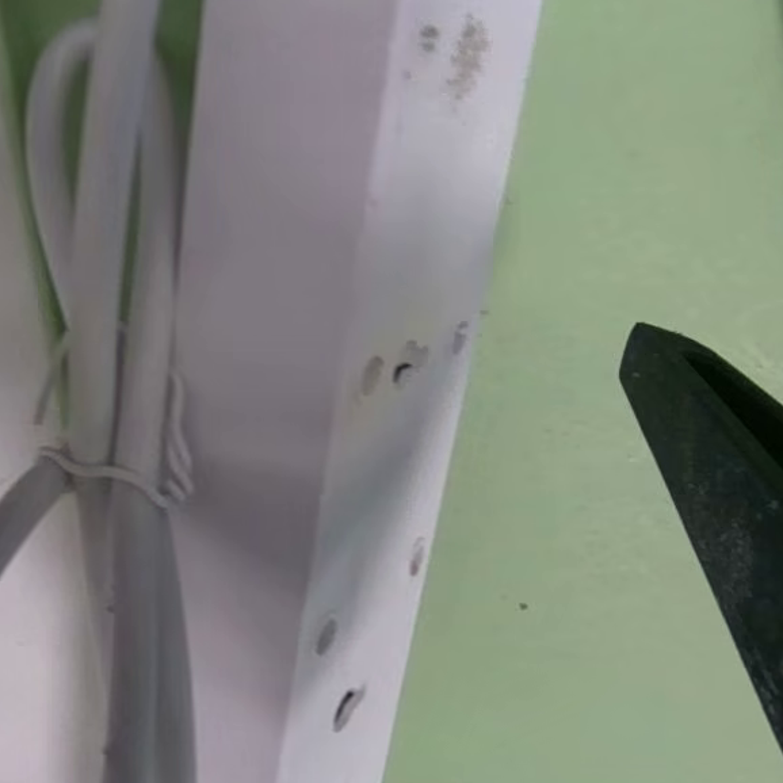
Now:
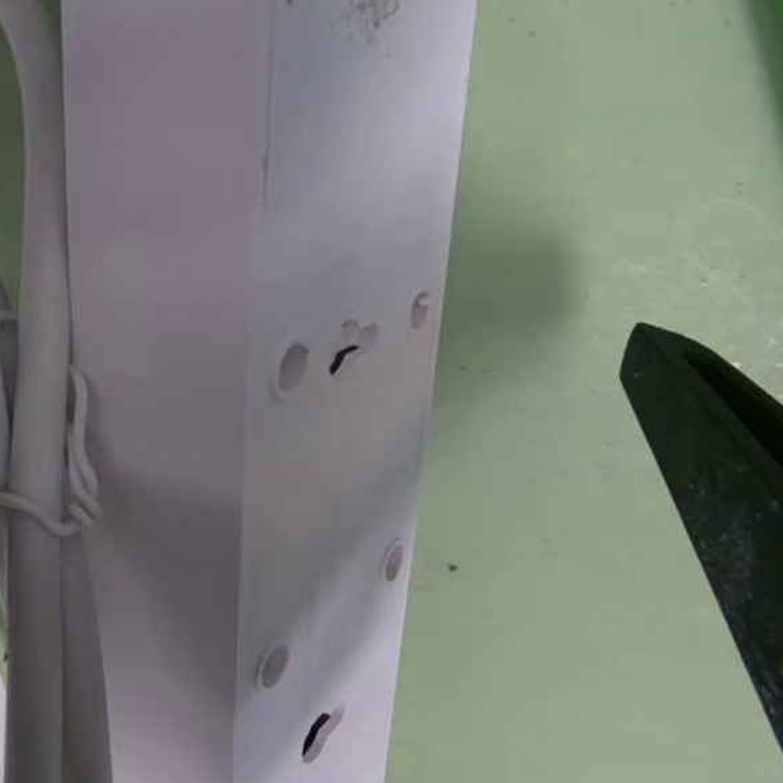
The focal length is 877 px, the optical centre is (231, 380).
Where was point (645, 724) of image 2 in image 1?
[683, 755]
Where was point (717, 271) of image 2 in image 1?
[770, 359]
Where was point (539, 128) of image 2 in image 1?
[630, 231]
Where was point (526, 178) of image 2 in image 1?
[615, 272]
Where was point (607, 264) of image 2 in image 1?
hidden
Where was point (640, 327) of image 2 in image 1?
on the gripper
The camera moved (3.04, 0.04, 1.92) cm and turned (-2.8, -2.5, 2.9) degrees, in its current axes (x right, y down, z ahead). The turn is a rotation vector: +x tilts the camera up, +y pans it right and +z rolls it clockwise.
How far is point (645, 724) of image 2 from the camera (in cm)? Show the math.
Match in image 1: (683, 755)
Lens distortion: small
Without the rotation = (683, 755) rotated by (2.8, 2.5, -2.9) degrees = (741, 689)
Parallax in x = 741 - 645 = 96 px
Pixels from centre = 741 - 231 = 510 px
Depth = (focal length * move right - pixels from centre * move ahead) / parallax = (877 * 3.04 - 510 * 1.92) / 96 = (2666.08 - 979.2) / 96 = 1686.88 / 96 = 17.6 cm
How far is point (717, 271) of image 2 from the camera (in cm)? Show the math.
Match in image 1: (770, 359)
Lens distortion: small
Without the rotation = (770, 359) rotated by (2.8, 2.5, -2.9) degrees = (823, 286)
Parallax in x = 823 - 717 = 106 px
Pixels from centre = 823 - 231 = 592 px
Depth = (focal length * move right - pixels from centre * move ahead) / parallax = (877 * 3.04 - 592 * 1.92) / 106 = (2666.08 - 1136.64) / 106 = 1529.44 / 106 = 14.4 cm
